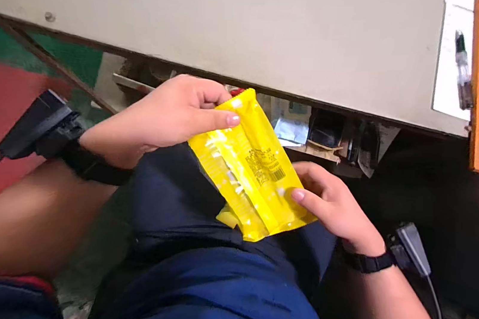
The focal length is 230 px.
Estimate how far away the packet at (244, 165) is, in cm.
31.7
